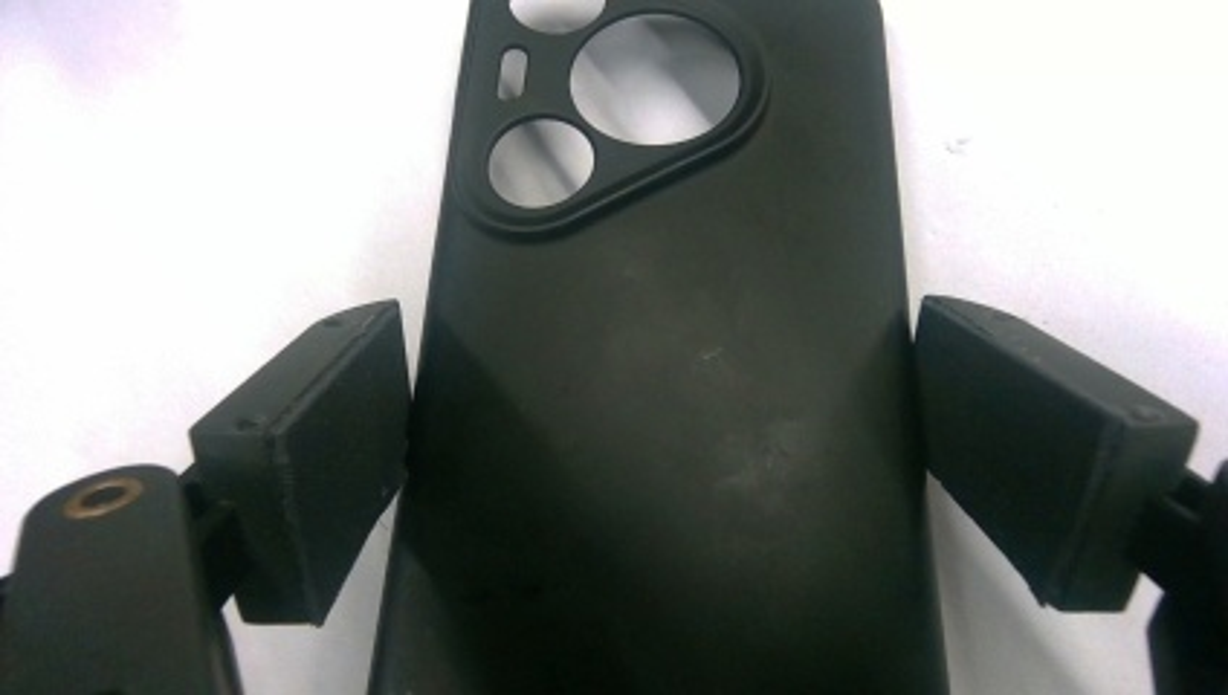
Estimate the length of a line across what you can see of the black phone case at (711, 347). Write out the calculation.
Physical size ≈ 6.8 cm
Opposite edges: (424, 347), (907, 347)
Size in the image = 907 - 424 = 483 px
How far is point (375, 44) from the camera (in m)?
0.132
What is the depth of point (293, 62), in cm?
13.2
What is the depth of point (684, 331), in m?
0.088
